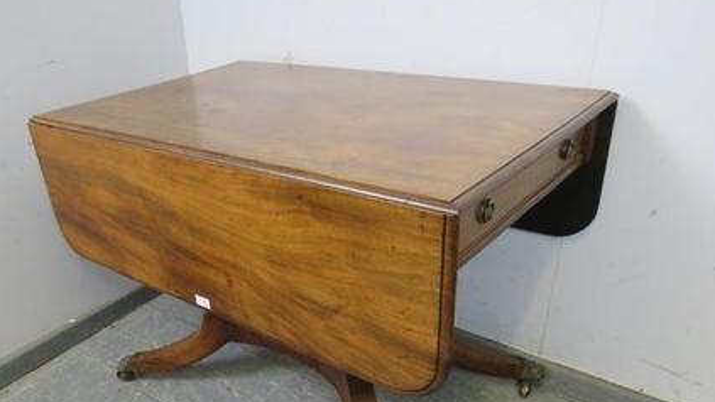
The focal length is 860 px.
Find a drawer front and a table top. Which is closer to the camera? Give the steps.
Drawer front: pixel (516, 191), depth ≈ 151.4 cm
Table top: pixel (343, 124), depth ≈ 167.9 cm
Compare the depths: 151.4 < 167.9
Closer: drawer front
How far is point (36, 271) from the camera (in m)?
2.336
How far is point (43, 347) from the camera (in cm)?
239.0
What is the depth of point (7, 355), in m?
2.324
